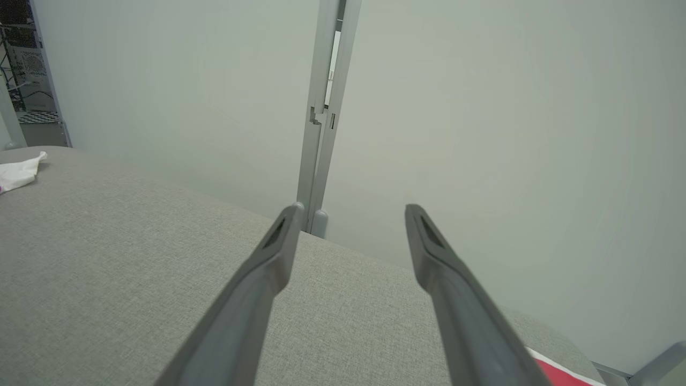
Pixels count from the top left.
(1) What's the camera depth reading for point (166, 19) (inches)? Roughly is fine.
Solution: 25
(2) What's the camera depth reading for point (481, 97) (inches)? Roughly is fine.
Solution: 20
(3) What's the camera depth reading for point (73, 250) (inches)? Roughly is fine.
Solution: 12
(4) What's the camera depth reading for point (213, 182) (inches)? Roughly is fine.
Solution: 32
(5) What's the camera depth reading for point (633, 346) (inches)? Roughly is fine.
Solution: 24
